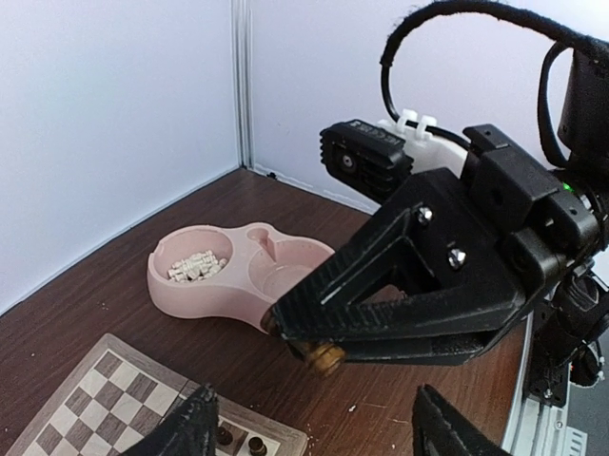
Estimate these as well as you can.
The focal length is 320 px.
**For my depth test, please say which of pixel (463, 200) and pixel (154, 308) is the farther object. Answer in a sentence.**
Seen from the camera, of pixel (463, 200) and pixel (154, 308) the further one is pixel (154, 308).

**Please report the distance between the lens and pixel (530, 134). Answer in a sentence.**
The distance between the lens and pixel (530, 134) is 43.7 cm.

**hey which is further back, pixel (156, 338) or pixel (377, 332)
Answer in a sentence.**
Of pixel (156, 338) and pixel (377, 332), the more remote from the camera is pixel (156, 338).

**Given pixel (421, 354) and pixel (164, 37), return the one closer to the camera. Answer in a sentence.**
Looking at pixel (421, 354) and pixel (164, 37), what sits nearer the lens is pixel (421, 354).

**Please give distance of pixel (530, 134) from pixel (156, 338). Answer in a sentence.**
Between pixel (530, 134) and pixel (156, 338), the distance is 65.7 cm.

